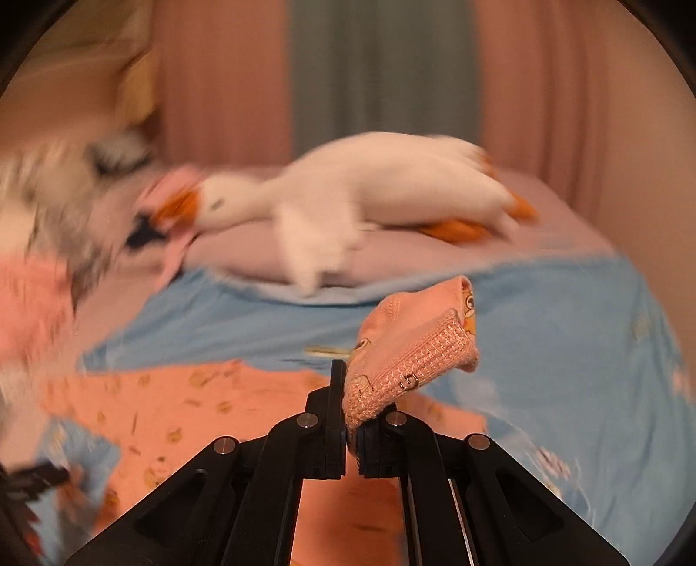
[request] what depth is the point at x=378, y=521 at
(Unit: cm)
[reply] 19.0 cm
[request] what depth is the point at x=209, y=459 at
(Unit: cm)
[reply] 5.8 cm
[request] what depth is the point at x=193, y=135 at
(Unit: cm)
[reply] 104.8 cm
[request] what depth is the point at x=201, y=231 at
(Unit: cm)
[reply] 58.3 cm
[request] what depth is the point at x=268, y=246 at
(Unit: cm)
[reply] 51.4 cm
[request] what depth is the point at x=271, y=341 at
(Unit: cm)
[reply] 38.9 cm
